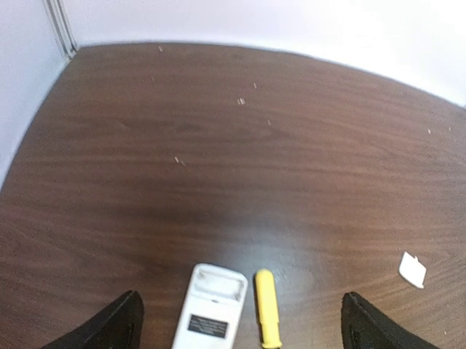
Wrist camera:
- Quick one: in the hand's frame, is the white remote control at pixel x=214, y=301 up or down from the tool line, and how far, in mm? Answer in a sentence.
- Move 106 millimetres down.
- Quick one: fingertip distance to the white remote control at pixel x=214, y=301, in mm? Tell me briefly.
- My estimate: 138 millimetres.
